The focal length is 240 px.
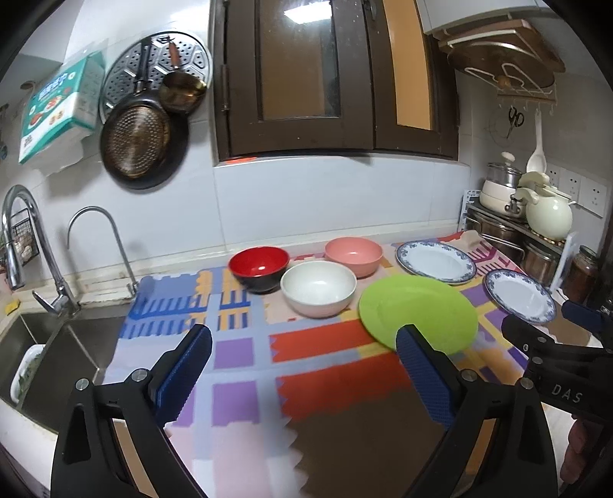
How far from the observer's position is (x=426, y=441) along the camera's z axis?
0.586ft

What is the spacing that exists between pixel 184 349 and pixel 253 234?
47.5 centimetres

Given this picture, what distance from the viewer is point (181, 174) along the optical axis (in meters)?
0.437

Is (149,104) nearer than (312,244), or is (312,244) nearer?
(149,104)

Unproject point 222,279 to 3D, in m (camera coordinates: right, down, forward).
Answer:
(-0.182, 0.042, 0.504)

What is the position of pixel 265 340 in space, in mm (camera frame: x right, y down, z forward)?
(-60, 125, 350)

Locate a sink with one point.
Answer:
(46,345)

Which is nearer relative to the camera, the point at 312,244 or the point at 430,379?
the point at 430,379

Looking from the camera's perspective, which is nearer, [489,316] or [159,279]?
[489,316]

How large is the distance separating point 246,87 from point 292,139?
173mm

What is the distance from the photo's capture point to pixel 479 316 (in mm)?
346

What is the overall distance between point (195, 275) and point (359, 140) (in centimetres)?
48.1

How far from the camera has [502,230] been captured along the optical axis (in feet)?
1.598

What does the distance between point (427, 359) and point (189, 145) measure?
0.525 m

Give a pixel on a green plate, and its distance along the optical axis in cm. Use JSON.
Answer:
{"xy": [418, 315], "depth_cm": 36.9}

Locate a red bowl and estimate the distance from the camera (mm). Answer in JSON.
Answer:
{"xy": [259, 267], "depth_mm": 495}

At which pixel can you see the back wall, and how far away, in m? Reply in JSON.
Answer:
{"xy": [172, 214], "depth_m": 0.470}

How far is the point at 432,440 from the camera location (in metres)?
0.178

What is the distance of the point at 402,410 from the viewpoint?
0.738 feet

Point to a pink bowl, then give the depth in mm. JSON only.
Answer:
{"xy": [353, 255], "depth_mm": 541}

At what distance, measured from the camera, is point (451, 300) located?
381mm

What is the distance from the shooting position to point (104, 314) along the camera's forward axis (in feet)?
1.348

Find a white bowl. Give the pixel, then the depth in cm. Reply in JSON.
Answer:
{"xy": [318, 288], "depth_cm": 44.6}
